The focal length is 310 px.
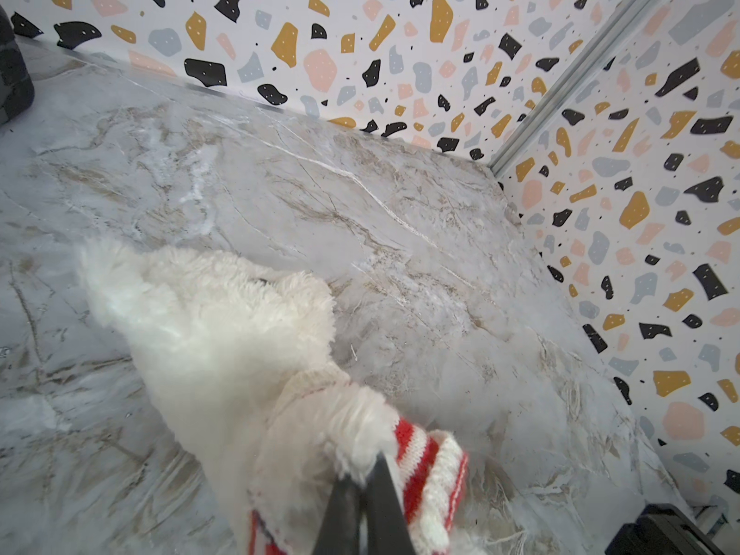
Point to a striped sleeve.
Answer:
(428,461)

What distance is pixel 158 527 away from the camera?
0.207 metres

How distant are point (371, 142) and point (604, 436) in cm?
59.1

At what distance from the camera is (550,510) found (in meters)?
0.358

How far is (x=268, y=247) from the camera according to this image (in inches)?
14.60

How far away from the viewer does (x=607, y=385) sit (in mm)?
537

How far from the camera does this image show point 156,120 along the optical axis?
39.5 cm

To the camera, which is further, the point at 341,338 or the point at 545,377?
the point at 545,377

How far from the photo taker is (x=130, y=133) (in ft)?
1.206

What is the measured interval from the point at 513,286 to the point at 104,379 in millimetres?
569

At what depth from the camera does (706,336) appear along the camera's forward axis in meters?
0.524

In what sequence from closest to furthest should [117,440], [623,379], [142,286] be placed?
[142,286]
[117,440]
[623,379]

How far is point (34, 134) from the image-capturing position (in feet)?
1.034

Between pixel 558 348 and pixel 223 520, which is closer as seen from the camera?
pixel 223 520

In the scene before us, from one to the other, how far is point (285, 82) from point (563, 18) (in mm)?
506

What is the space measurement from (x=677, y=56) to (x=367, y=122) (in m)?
0.539

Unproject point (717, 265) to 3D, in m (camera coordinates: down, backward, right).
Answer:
(-0.018, -0.520, 0.559)

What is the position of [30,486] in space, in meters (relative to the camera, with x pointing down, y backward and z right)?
(0.127, -0.191, -0.221)
